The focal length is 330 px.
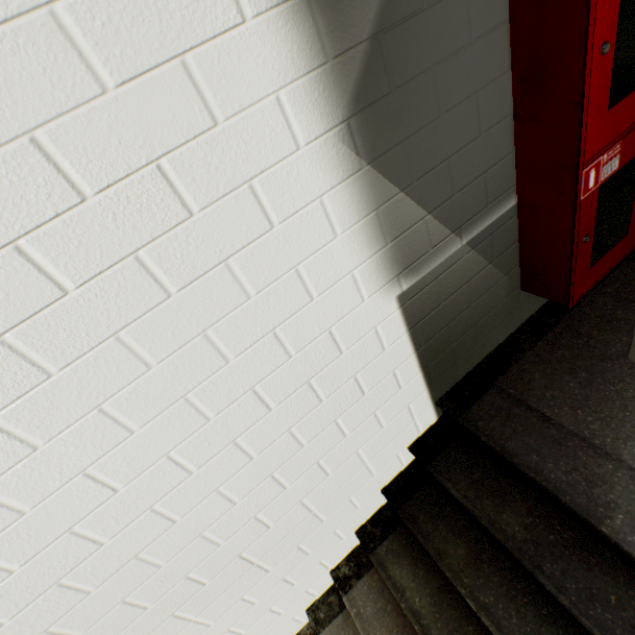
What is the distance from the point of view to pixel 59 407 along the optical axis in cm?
103

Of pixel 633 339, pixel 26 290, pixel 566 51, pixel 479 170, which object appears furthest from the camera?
pixel 633 339

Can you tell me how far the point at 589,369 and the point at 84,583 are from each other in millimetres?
2617

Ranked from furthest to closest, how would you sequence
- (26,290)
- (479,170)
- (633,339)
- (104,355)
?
(633,339)
(479,170)
(104,355)
(26,290)

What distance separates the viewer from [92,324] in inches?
38.7

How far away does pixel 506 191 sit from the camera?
1.64m

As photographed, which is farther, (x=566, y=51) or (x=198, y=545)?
(x=198, y=545)

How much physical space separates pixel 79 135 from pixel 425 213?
122 cm

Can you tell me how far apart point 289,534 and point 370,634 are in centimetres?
81

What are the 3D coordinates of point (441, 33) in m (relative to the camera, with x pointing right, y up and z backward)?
(0.43, 0.99, -1.16)

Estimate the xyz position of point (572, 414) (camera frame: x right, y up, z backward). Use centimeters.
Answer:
(134, -51, -173)

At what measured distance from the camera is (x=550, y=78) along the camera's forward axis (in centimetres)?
127

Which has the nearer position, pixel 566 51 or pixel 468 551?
pixel 566 51

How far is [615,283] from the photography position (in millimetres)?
2185

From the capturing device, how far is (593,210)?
5.14 ft

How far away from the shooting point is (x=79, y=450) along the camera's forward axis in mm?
1113

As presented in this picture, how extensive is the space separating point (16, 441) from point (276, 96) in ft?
4.22

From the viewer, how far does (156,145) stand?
35.1 inches

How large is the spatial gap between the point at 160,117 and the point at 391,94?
767 millimetres

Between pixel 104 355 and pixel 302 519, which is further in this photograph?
pixel 302 519

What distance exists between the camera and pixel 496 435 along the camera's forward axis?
181cm

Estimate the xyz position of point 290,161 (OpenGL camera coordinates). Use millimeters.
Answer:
(-87, 504, -1076)

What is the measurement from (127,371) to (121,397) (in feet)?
0.32
